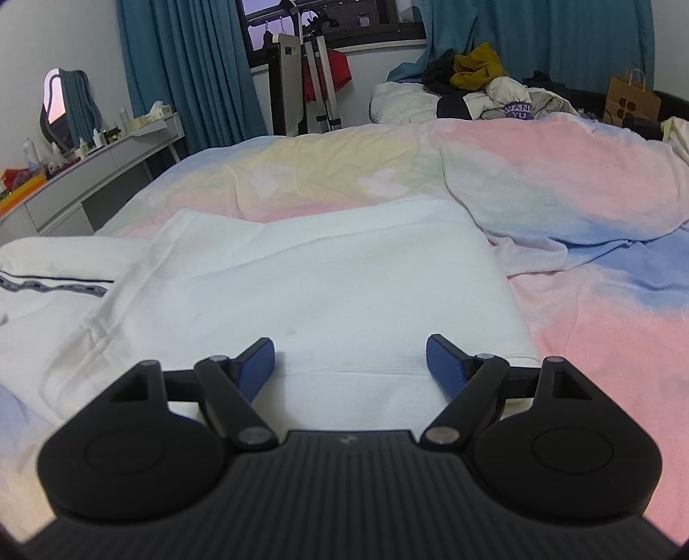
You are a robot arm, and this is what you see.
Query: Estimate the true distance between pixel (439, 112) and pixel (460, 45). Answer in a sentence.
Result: From pixel (439, 112) to pixel (460, 45) it is 52.2 cm.
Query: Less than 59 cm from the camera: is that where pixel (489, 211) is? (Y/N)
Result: Y
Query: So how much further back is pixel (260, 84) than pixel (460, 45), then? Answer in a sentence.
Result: In this image, pixel (260, 84) is behind pixel (460, 45) by roughly 38.7 cm.
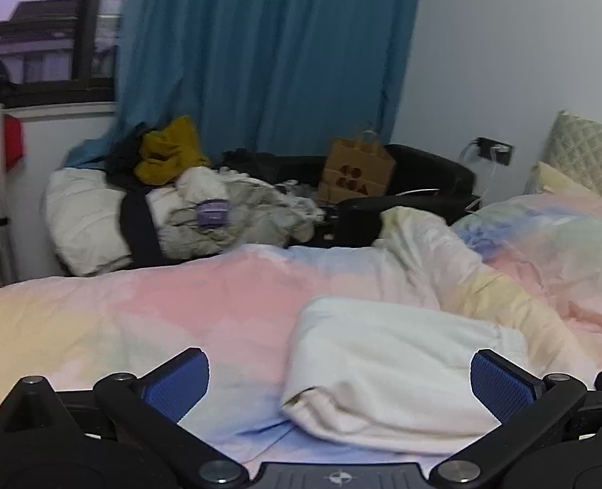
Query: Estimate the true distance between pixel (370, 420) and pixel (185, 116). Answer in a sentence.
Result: From pixel (370, 420) to pixel (185, 116) it is 145.7 cm.
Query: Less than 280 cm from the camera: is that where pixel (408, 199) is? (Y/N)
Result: Y
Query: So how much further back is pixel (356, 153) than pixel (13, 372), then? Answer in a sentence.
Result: In this image, pixel (356, 153) is behind pixel (13, 372) by roughly 130.7 cm.
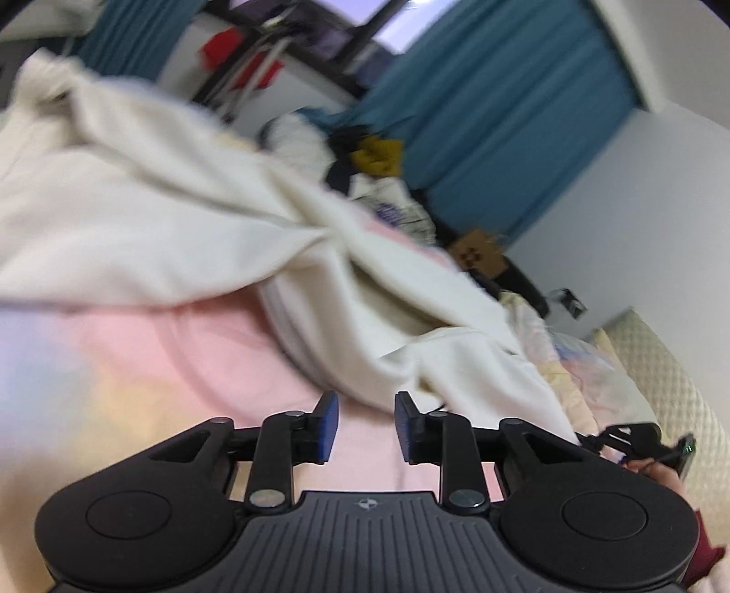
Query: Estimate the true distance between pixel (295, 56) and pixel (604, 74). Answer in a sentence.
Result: From pixel (295, 56) to pixel (604, 74) it is 191.6 cm.
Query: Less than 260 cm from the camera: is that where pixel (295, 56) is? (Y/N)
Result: Y
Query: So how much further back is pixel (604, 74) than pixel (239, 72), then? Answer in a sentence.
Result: In this image, pixel (604, 74) is behind pixel (239, 72) by roughly 32.7 cm.
